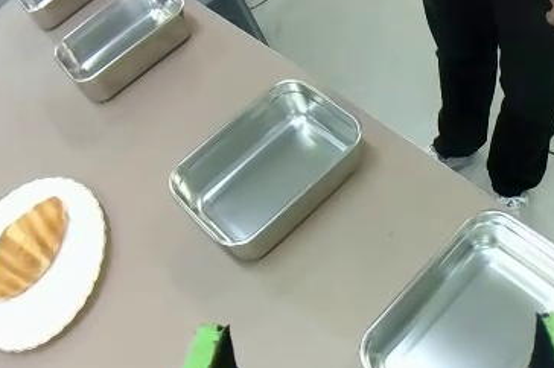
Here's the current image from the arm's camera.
### If this photo were flipped top-to-bottom, on which side would the white scallop-edged plate located at (22, 323) appear, right or left?
left

### Seen through the front of a slide of this image, which side holds the white scallop-edged plate located at (22, 323), left or right?
left

